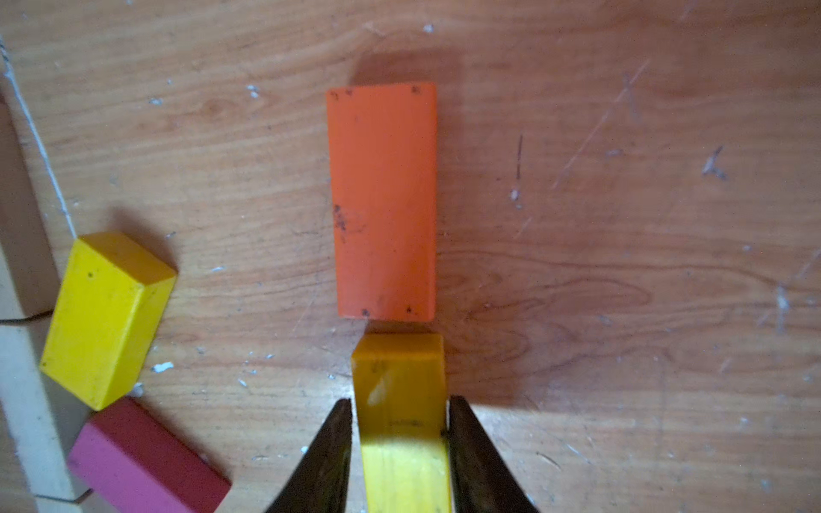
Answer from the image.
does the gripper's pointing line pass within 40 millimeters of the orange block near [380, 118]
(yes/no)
no
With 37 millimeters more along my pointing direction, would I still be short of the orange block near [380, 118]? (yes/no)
no
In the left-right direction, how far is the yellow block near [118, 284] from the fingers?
100 millimeters to the left.
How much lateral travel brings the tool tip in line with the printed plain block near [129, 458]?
It's 109 millimeters to the left.
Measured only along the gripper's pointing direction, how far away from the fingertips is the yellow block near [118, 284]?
Around 21 millimeters to go.
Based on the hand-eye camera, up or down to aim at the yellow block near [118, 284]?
Nudge it up.
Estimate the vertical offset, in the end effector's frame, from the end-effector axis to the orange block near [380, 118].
Move 83 millimeters up.
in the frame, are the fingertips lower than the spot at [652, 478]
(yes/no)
No.
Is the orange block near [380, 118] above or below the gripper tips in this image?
The orange block near [380, 118] appears above the gripper tips in the image.
